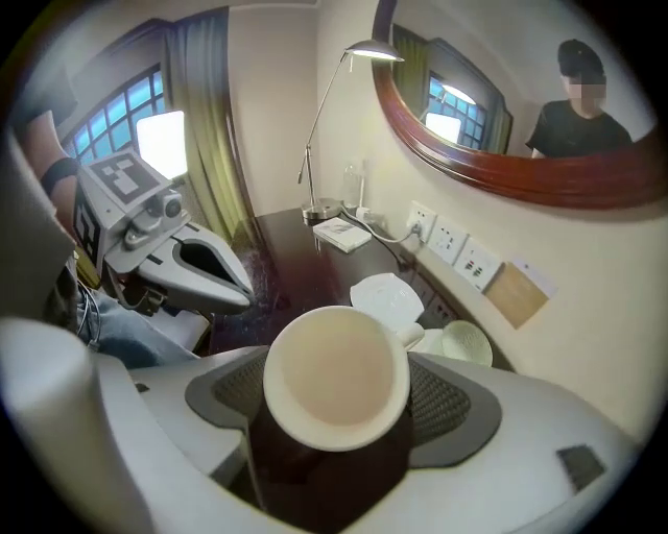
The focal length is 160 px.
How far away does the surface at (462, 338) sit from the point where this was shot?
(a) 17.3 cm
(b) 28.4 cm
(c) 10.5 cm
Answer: (a)
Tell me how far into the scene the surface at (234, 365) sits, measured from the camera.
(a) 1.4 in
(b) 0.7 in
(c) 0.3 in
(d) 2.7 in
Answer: (d)
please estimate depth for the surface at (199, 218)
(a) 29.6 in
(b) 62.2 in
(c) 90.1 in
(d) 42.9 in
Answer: (d)
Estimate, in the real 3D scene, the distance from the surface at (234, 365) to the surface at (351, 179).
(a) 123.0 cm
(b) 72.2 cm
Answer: (b)
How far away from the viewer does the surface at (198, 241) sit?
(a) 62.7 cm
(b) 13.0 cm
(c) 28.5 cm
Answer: (b)
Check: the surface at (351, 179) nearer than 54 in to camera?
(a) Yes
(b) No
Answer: (a)
